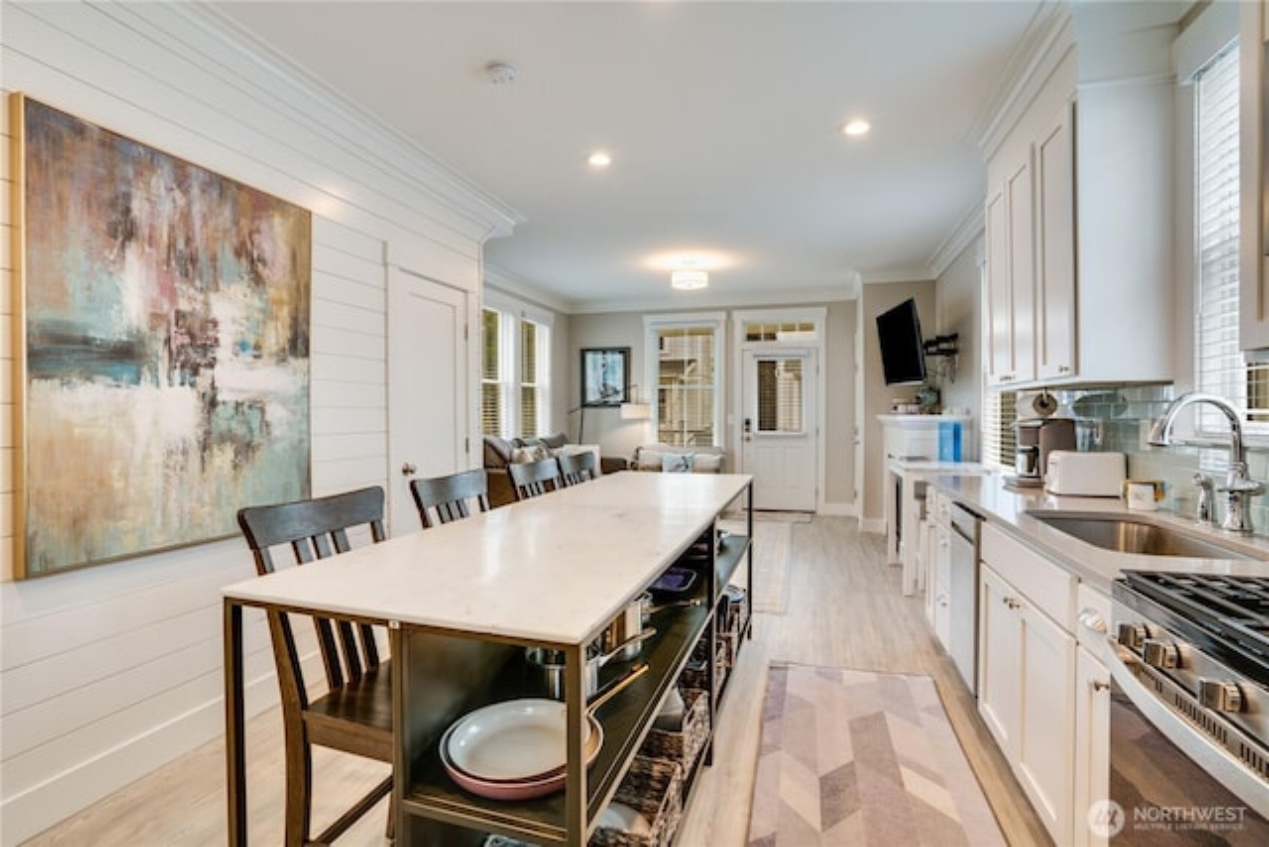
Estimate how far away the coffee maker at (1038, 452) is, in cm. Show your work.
Endpoints: (1043, 417), (1043, 482)
True span ~ 29.8 cm
Apparent span = 482 - 417 = 65 px
Focal length ~ 590 px
Depth = focal length * true span / apparent span = 590 * 29.8 / 65 = 270.5 cm
